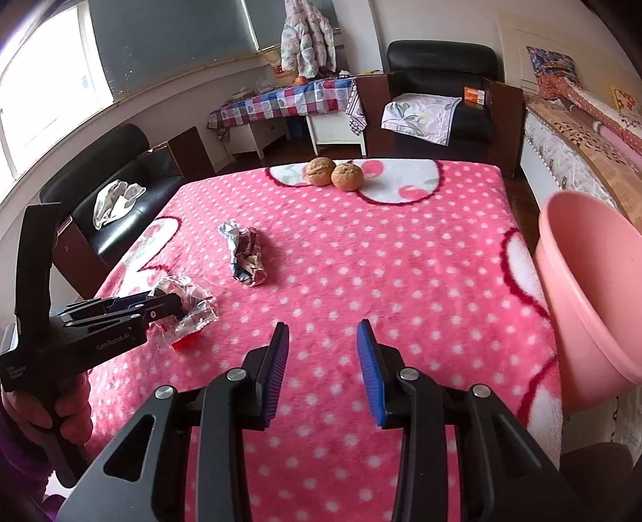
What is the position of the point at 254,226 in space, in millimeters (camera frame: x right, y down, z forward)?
(-75, -43, 269)

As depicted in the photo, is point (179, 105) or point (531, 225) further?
point (179, 105)

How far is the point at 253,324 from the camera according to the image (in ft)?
0.593

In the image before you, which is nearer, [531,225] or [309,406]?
[309,406]

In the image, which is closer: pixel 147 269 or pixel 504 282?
pixel 504 282

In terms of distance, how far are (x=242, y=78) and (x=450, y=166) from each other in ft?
7.822

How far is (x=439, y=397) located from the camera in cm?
6.3

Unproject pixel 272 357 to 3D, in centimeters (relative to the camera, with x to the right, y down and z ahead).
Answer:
(-1.9, 3.6, 9.0)

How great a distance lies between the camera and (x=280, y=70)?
4.585 feet

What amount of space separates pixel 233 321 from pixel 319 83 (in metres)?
1.518

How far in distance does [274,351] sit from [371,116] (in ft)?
4.749

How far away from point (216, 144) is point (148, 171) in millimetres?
904

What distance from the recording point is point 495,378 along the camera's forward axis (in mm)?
110

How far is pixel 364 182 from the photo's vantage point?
28.2 cm

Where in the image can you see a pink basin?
[590,281]

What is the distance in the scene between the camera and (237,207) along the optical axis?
308mm

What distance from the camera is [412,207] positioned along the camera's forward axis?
0.237 metres

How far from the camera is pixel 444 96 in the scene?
108.7cm
